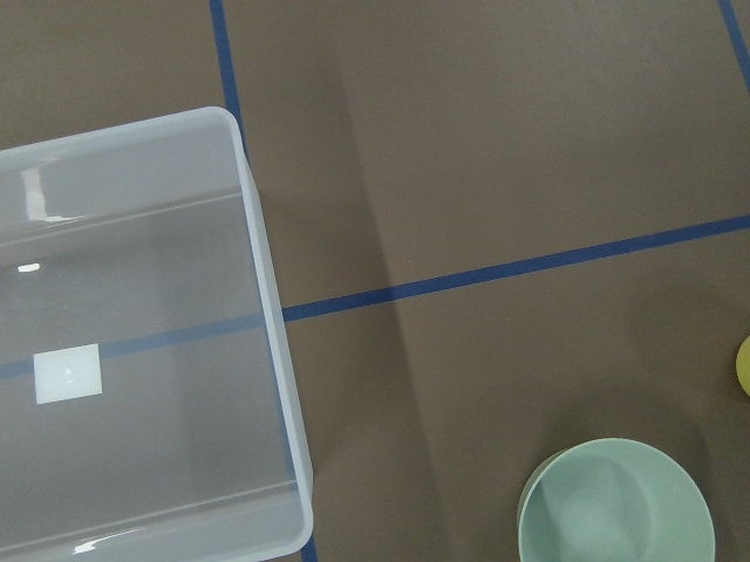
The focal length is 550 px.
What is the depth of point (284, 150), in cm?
40.4
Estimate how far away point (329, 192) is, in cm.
40.0
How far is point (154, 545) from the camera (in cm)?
33.6
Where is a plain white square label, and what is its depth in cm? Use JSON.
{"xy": [66, 374], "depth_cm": 37.6}
